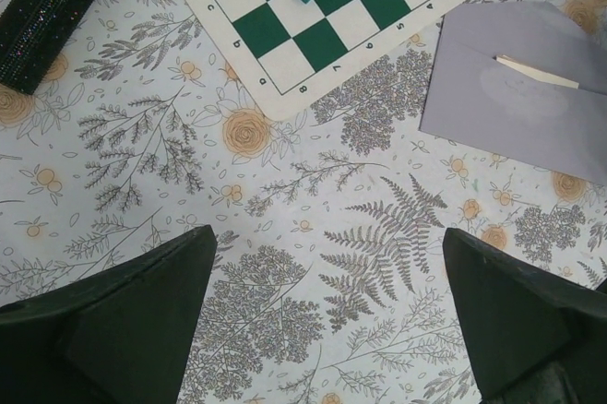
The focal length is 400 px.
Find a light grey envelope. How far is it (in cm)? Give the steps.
Pixel: (542, 123)
Opposite edges: (510, 157), (554, 7)
Span in pixels = √((554 - 510)² + (157 - 7)²) = 156 px
Actual span ≈ 16.5 cm
Depth = focal length · actual span / span in pixels = 400 · 16.5 / 156 = 42.3 cm
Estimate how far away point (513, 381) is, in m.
0.092
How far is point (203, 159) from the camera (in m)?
0.329
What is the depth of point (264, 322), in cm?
33.7
